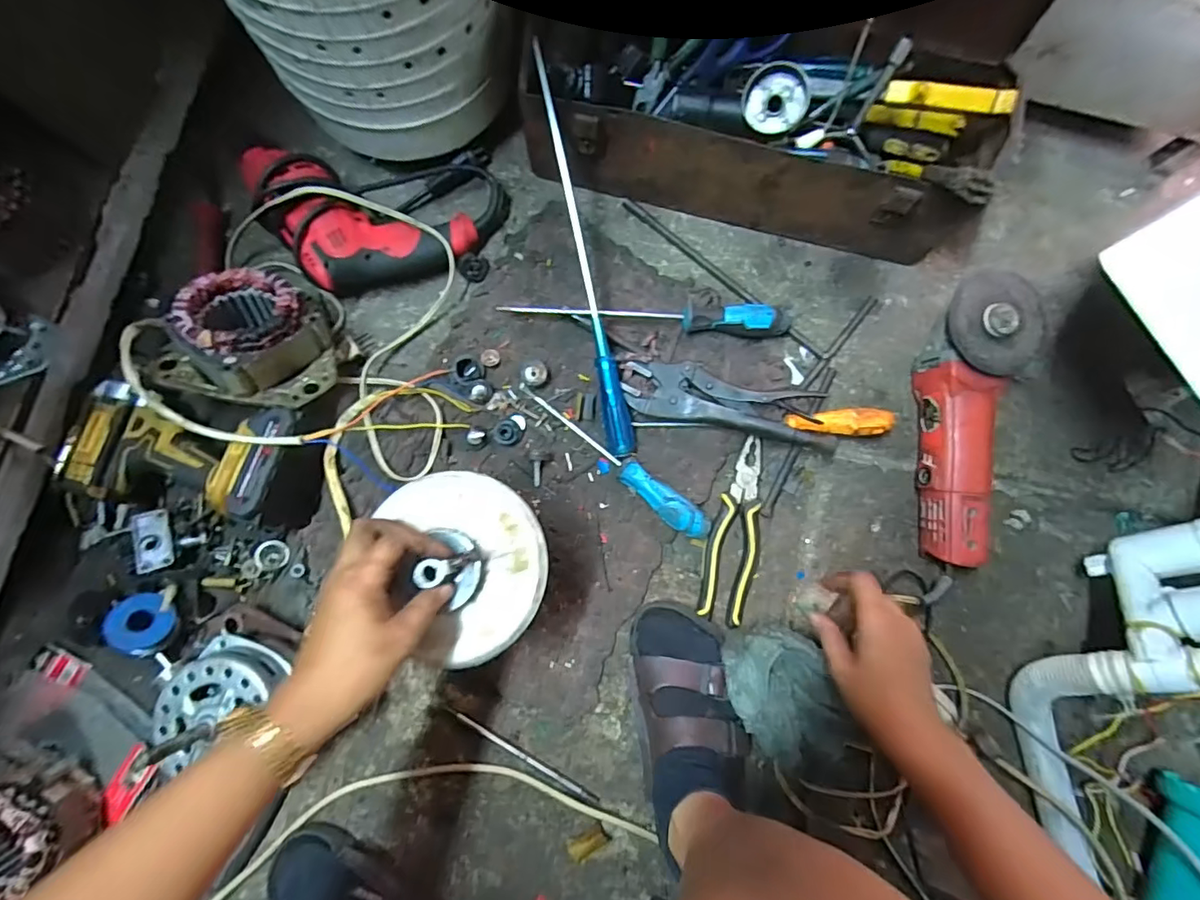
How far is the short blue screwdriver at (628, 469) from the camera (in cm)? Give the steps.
Edge pixels: (526, 394), (709, 533)
True span across the view ≈ 24.0 cm
Span in pixels = √((709 − 526)² + (533 − 394)²) = 230 px
Focal length ≈ 530 px
Depth = focal length × true span ÷ span in pixels = 530 × 24.0 ÷ 230 = 55.3 cm
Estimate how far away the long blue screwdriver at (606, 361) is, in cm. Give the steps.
Edge pixels: (537, 39), (622, 457)
True span across the view ≈ 42.4 cm
Span in pixels = √((622 − 537)² + (457 − 39)²) = 427 px
Depth = focal length × true span ÷ span in pixels = 530 × 42.4 ÷ 427 = 52.6 cm
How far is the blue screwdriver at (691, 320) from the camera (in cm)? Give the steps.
Edge pixels: (498, 311), (784, 311)
True span across the view ≈ 30.6 cm
Span in pixels = 784 − 498 = 286 px
Depth = focal length × true span ÷ span in pixels = 530 × 30.6 ÷ 286 = 56.7 cm
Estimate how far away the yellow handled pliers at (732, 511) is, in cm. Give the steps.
Edge pixels: (761, 440), (726, 620)
True span across the view ≈ 19.3 cm
Span in pixels = √((761 − 726)² + (620 − 440)²) = 183 px
Depth = focal length × true span ÷ span in pixels = 530 × 19.3 ÷ 183 = 55.9 cm
